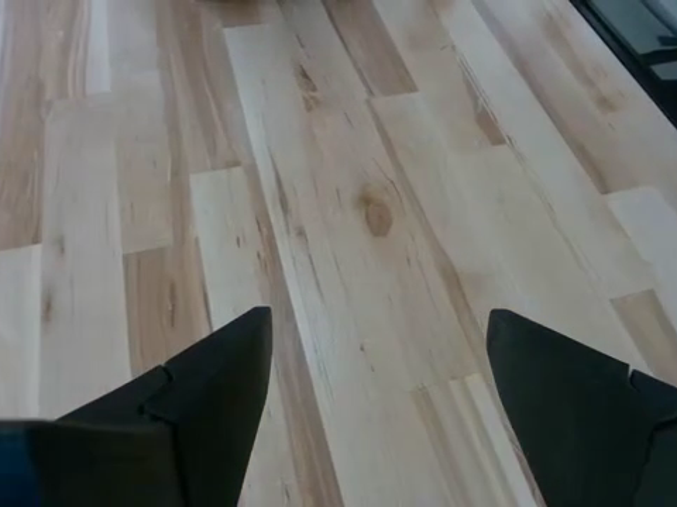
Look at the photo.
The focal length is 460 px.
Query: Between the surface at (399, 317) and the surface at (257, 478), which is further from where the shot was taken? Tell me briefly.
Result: The surface at (399, 317) is the farther one.
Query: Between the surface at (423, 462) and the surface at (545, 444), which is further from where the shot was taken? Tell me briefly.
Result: The surface at (423, 462) is the farther one.
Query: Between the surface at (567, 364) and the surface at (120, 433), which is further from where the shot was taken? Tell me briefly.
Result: The surface at (567, 364) is the farther one.
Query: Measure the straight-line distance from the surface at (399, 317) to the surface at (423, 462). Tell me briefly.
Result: They're about 7.5 centimetres apart.
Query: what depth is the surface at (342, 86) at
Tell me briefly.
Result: It's 34.3 centimetres away.
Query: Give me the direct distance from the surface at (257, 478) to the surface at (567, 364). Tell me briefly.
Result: approx 17.6 centimetres
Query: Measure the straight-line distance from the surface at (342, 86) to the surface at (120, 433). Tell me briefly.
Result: My estimate is 32.8 centimetres.
